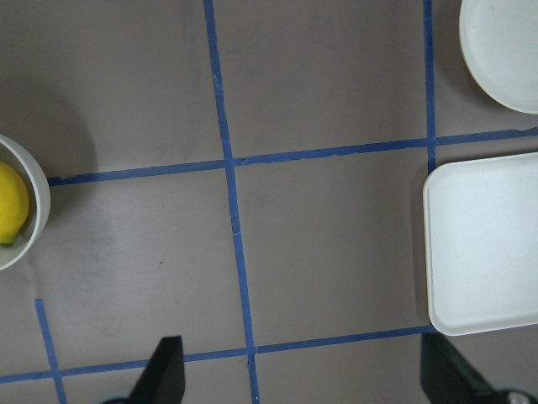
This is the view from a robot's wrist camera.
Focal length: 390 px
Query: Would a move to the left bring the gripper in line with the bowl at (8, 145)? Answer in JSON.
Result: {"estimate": true}
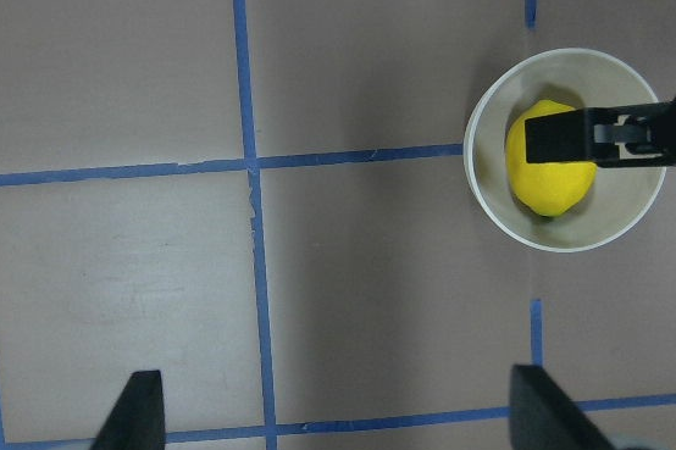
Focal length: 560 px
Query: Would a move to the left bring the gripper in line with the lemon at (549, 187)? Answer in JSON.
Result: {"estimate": false}
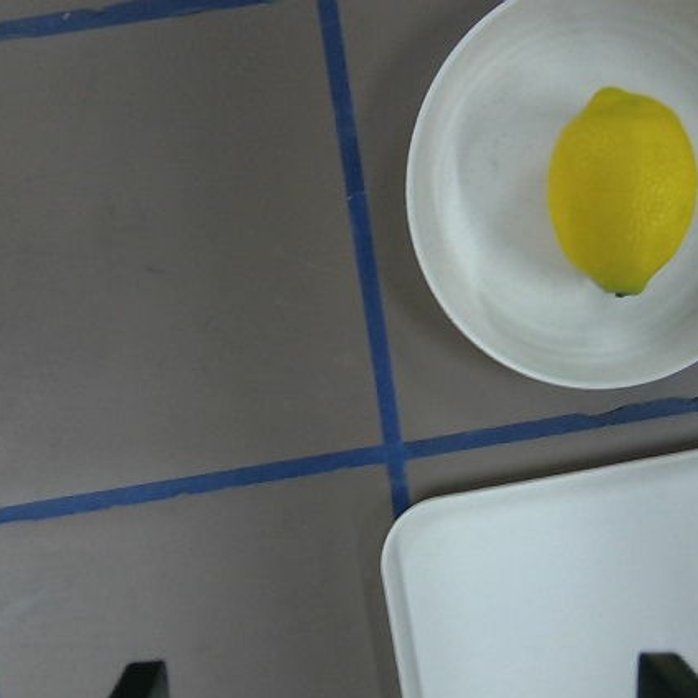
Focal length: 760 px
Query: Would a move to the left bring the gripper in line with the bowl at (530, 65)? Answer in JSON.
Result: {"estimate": false}
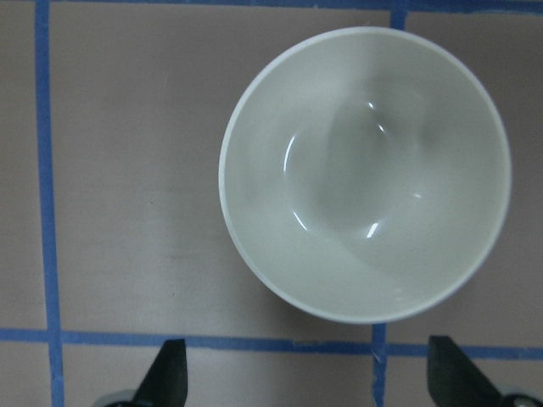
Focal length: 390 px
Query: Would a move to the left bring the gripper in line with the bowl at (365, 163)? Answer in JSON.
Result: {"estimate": false}
